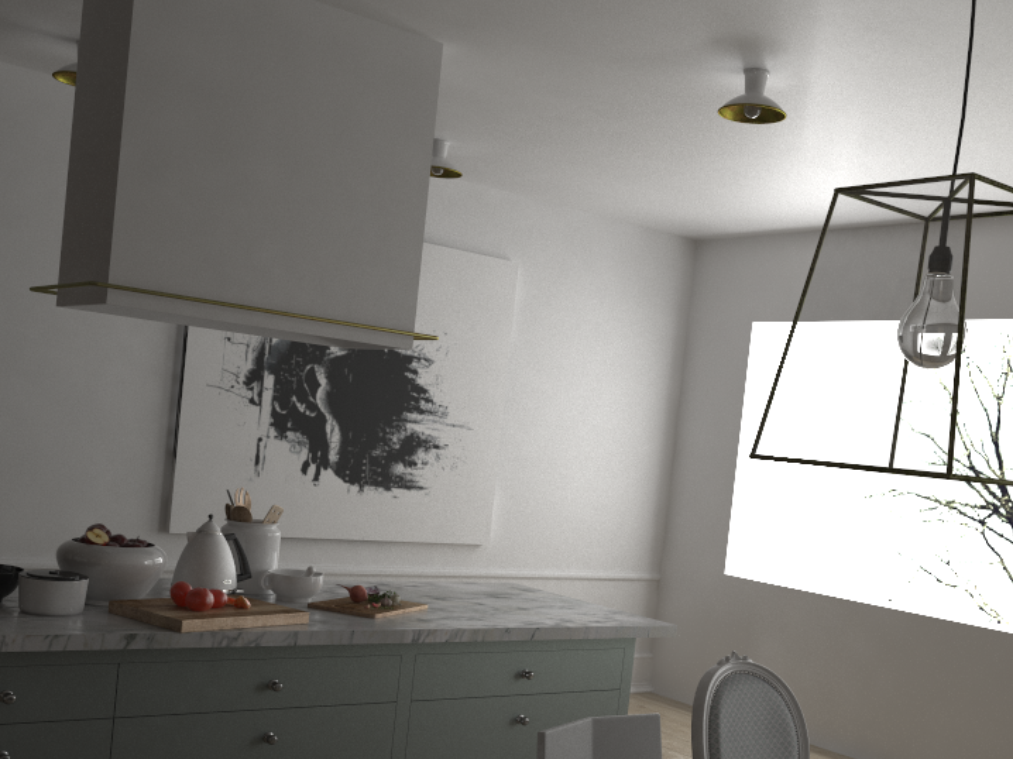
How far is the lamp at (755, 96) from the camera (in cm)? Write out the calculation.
Edge pixels: (717, 112), (785, 113)
True size ≈ 19.5 cm
Size in the image = √((785 − 717)² + (113 − 112)²) = 68 px
Focal length ≈ 1250 px
Depth = focal length × true size / size in the image = 1250 × 19.5 / 68 = 358.5 cm
